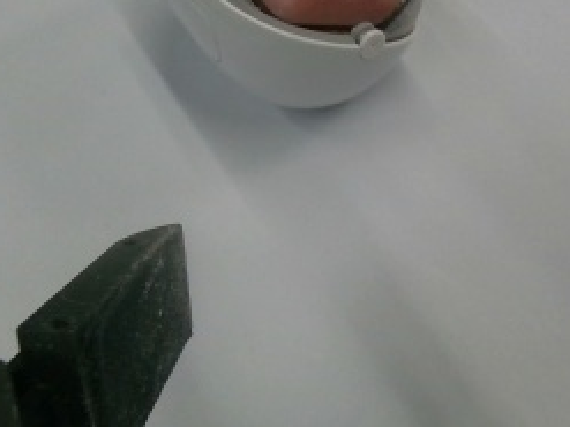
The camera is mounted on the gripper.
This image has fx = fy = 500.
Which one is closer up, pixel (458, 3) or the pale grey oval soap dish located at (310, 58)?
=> The pale grey oval soap dish located at (310, 58)
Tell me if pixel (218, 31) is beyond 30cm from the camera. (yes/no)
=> No
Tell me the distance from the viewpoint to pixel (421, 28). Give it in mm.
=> 223mm
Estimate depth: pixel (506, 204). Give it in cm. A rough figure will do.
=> 18cm
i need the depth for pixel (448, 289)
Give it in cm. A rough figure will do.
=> 16cm
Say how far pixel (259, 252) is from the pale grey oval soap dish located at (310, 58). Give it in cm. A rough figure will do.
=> 7cm
